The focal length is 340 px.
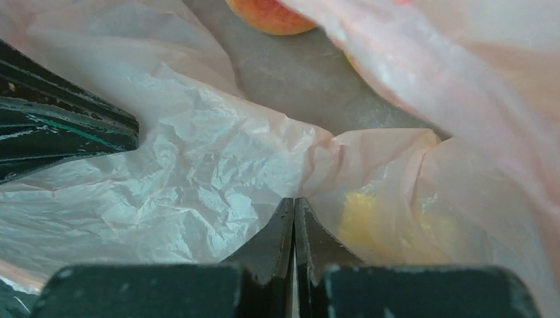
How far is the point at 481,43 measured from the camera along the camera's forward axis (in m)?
0.164

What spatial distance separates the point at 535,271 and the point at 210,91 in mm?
158

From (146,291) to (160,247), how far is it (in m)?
0.134

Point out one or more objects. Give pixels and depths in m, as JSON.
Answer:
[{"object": "orange-pink fruit", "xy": [269, 8], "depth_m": 0.177}, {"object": "yellow fruit", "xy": [368, 216], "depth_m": 0.150}]

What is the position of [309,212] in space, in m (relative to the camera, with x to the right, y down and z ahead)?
(0.011, 0.020, 0.122)

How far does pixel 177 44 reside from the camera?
177 millimetres

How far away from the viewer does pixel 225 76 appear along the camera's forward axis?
0.587ft

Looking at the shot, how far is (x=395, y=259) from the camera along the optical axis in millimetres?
144

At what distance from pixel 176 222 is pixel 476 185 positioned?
13.4 cm

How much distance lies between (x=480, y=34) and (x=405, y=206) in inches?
3.84

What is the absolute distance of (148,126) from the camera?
0.158 m

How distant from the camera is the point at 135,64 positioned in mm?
159

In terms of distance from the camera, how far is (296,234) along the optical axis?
4.08 inches

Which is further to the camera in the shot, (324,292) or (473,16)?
(473,16)

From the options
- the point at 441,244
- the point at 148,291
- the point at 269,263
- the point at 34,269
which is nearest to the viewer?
the point at 148,291

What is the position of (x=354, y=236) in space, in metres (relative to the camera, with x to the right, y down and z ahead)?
(0.034, 0.035, 0.151)

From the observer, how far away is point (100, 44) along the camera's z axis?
0.541 ft

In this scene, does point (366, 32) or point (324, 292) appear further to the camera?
point (366, 32)
